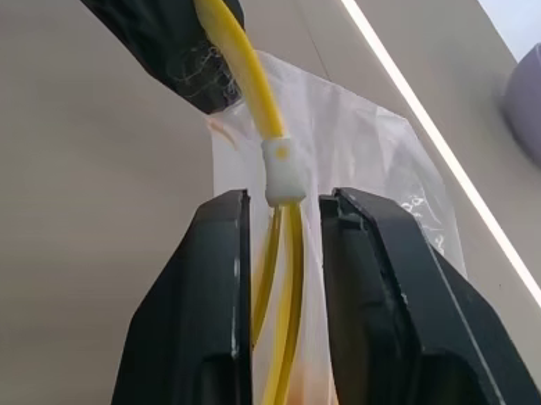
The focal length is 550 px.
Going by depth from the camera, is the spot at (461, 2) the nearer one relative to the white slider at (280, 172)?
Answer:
No.
